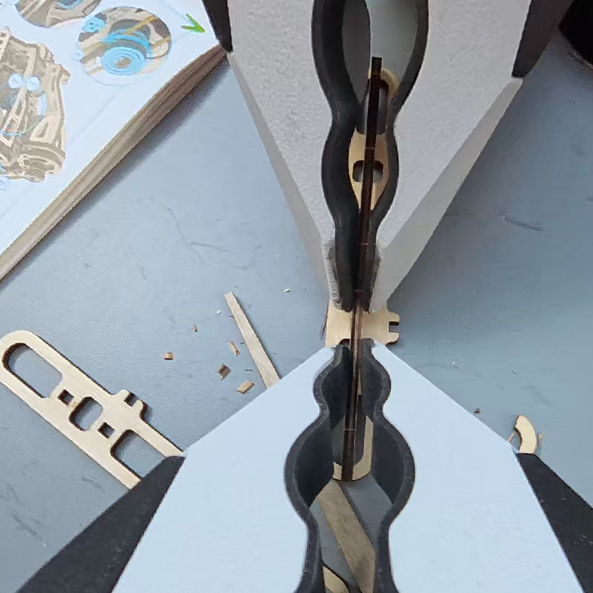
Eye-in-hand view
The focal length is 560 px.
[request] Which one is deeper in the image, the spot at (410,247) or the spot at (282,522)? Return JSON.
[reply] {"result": "spot at (410,247)"}
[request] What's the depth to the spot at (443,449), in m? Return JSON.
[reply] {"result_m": 0.091}
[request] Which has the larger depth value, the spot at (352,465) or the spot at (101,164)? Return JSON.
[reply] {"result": "spot at (101,164)"}
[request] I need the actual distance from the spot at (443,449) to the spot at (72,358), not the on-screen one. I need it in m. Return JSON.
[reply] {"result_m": 0.125}
